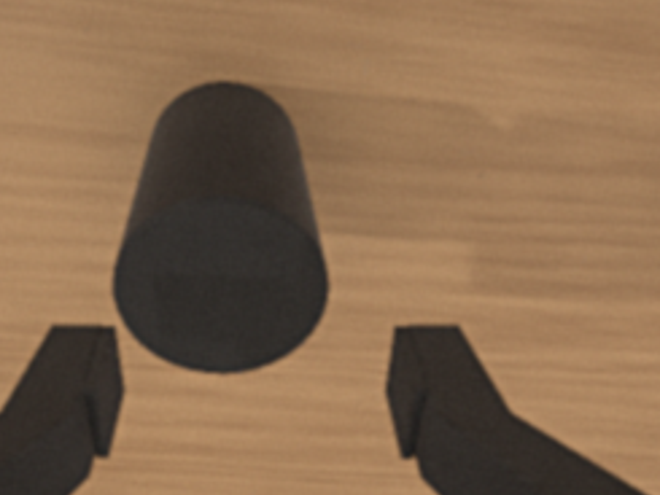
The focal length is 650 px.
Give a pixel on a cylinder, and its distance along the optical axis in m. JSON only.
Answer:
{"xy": [222, 235], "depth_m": 0.112}

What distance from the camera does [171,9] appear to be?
0.509 ft

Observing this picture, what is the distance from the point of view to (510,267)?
208 millimetres

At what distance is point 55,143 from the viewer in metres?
0.167

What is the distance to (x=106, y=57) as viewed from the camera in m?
0.158
